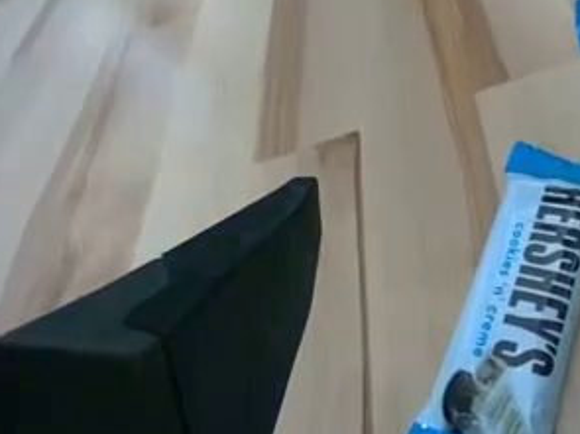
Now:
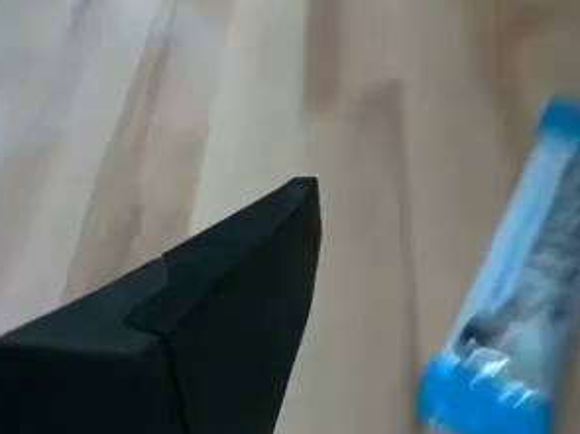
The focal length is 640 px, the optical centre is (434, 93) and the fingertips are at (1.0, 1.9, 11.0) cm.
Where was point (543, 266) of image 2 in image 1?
[523, 319]
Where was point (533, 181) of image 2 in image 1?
[505, 229]
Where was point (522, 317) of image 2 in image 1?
[503, 376]
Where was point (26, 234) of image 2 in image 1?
out of view
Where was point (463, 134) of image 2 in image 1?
[426, 190]
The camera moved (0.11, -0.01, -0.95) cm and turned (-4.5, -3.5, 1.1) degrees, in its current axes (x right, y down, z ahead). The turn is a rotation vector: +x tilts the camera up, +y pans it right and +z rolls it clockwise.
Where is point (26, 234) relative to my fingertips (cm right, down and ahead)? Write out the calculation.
Same point in image 1: out of view, so can't triangulate
Estimated depth ≈ 27.4 cm
Right of the camera ≈ -17.7 cm
Down from the camera ≈ 6.1 cm
From the fingertips = (right, down, depth) - fingertips = (-17.7, 6.1, 27.4) - (1.0, 1.9, 11.0) = (-18.7, 4.2, 16.4) cm
Between the fingers? no
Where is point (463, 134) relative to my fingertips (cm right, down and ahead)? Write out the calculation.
Same point in image 1: (426, 190)
Lens distortion: small
With the camera's turn undone = (426, 190) rotated by (4.5, 3.5, -1.1) degrees = (466, 139)
Disparity in y = 139 - 134 = 5 px, too small to triangulate
Estimated depth ≈ 21.6 cm
Right of the camera = (x - centre x) × depth / focal length = (463 - 434) × 21.6 / 640 = 1.0 cm
Down from the camera = (y - centre y) × depth / focal length = (134 - 93) × 21.6 / 640 = 1.4 cm
From the fingertips = (right, down, depth) - fingertips = (1.0, 1.4, 21.6) - (1.0, 1.9, 11.0) = (0.0, -0.5, 10.6) cm
Between the fingers? no
